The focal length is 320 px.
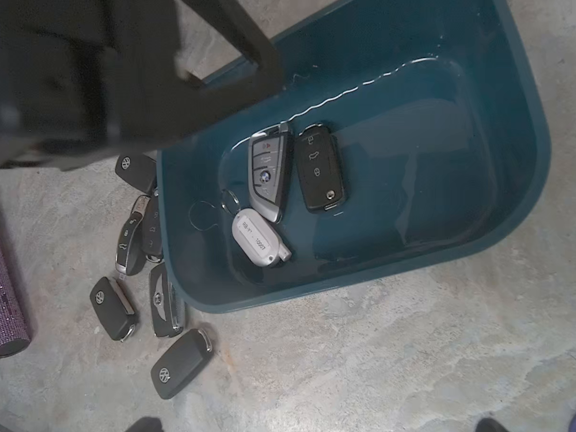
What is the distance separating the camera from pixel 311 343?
0.819 ft

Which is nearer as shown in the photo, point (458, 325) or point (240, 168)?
point (458, 325)

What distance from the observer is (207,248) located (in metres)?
0.277

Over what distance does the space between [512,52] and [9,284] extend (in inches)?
23.25

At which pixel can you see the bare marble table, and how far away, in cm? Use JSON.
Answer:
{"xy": [366, 367], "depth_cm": 22.5}

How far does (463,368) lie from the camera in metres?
0.195

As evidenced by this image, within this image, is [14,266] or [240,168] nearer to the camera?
[240,168]

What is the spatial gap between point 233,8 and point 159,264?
0.831ft

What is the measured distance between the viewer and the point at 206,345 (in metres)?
0.288

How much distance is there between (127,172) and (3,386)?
33.2 centimetres

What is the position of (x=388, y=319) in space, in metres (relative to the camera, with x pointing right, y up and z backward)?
(0.074, -0.072, -0.224)

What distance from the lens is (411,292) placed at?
0.220 meters

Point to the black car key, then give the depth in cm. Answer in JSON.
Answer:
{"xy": [320, 167], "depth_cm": 25.3}

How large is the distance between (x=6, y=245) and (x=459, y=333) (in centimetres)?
60.4

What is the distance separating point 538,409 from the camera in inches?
6.75

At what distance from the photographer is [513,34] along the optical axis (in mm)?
157

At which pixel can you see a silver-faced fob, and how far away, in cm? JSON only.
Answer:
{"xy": [268, 174], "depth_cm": 27.9}

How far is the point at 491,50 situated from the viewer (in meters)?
0.187

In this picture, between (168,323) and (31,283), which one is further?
(31,283)

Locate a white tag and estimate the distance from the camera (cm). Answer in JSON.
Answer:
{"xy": [258, 237], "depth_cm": 27.3}

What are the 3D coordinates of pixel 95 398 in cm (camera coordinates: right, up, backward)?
(-20.9, -18.8, -35.6)
